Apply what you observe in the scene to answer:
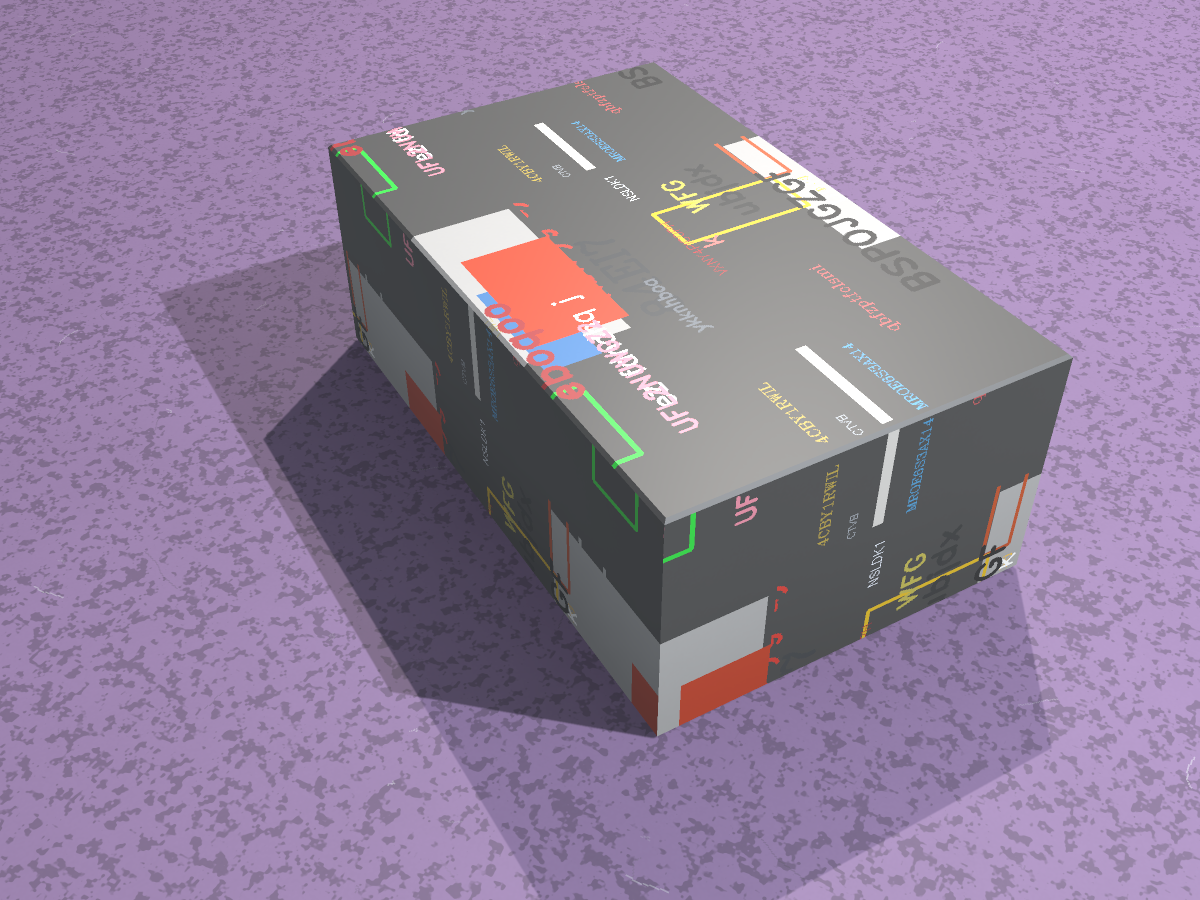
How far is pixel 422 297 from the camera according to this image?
327 millimetres

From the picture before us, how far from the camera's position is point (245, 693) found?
295mm

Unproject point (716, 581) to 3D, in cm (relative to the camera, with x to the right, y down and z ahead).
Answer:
(2.3, 2.6, 26.3)

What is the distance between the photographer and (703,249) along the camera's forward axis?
0.315 metres

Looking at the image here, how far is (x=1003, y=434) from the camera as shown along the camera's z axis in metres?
0.286

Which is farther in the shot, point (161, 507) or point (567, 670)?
point (161, 507)

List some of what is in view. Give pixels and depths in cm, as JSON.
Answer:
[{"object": "box", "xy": [692, 379], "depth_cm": 27.7}]

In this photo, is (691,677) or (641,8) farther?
(641,8)

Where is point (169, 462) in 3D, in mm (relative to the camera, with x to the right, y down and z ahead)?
(-113, 3, 354)

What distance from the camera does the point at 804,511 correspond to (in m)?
0.265

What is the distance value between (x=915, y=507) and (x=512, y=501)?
0.305 ft

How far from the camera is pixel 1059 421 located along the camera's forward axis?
0.365 meters

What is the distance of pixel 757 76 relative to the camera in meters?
0.528

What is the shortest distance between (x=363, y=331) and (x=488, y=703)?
0.136 m

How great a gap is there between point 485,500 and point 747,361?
0.087m

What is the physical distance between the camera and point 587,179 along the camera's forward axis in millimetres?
340

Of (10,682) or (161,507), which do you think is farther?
(161,507)

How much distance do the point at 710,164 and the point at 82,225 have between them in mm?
222
